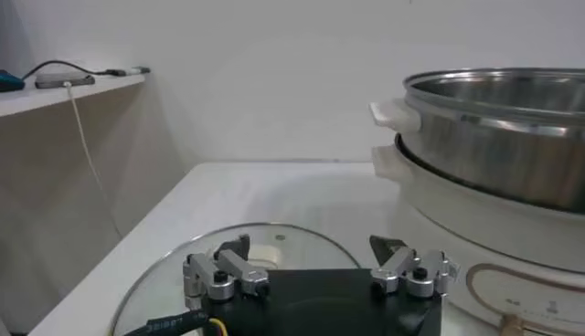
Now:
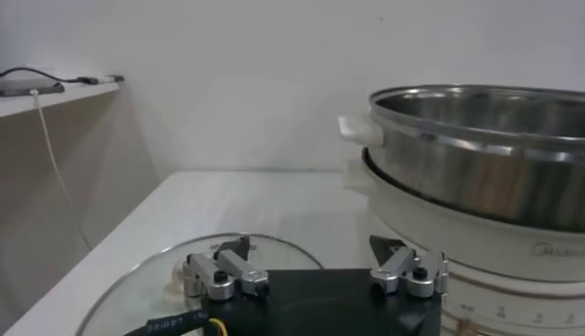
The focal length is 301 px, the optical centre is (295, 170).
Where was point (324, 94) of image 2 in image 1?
[349, 81]
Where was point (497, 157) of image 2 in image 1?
[549, 139]
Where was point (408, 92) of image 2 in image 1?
[444, 77]
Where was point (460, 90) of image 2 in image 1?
[502, 74]
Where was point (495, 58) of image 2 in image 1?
[536, 39]
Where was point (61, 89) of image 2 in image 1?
[92, 81]
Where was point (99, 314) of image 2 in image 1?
[134, 299]
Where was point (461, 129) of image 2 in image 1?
[506, 109]
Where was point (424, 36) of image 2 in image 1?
[457, 18]
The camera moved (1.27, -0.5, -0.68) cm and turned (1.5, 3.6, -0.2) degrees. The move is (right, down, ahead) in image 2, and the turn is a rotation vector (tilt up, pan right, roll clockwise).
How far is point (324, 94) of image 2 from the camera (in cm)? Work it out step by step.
Match in image 1: (349, 81)
Lens distortion: small
Corrected for the turn = (349, 81) rotated by (-1.5, -3.6, 0.2) degrees = (330, 90)
Parallax in x = 330 − 324 = 6 px, too small to triangulate
Depth ≈ 64.2 cm
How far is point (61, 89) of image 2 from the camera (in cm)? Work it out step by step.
Match in image 1: (92, 81)
Lens distortion: small
Corrected for the turn = (92, 81) rotated by (-1.5, -3.6, 0.2) degrees = (65, 85)
Parallax in x = 65 − 61 = 4 px, too small to triangulate
Depth ≈ 49.8 cm
